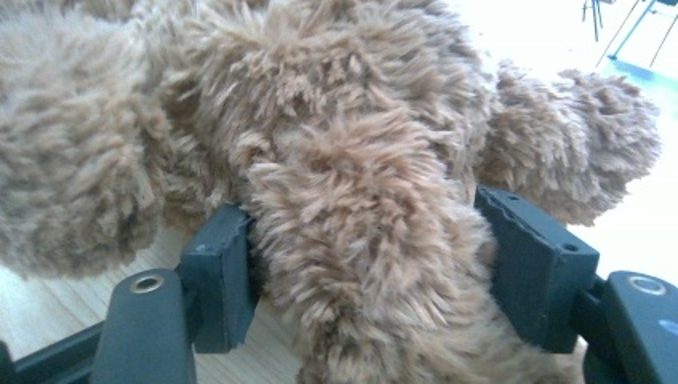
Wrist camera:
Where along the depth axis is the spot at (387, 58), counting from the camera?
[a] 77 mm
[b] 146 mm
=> a
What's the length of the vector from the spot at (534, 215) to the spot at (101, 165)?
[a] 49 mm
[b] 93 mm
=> b
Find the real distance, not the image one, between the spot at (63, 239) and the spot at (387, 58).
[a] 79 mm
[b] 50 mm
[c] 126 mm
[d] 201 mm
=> a
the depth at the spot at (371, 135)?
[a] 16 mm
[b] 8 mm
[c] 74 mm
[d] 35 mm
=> c
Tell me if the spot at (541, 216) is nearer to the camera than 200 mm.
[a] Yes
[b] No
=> a
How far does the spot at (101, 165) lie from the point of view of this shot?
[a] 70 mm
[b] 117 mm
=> a
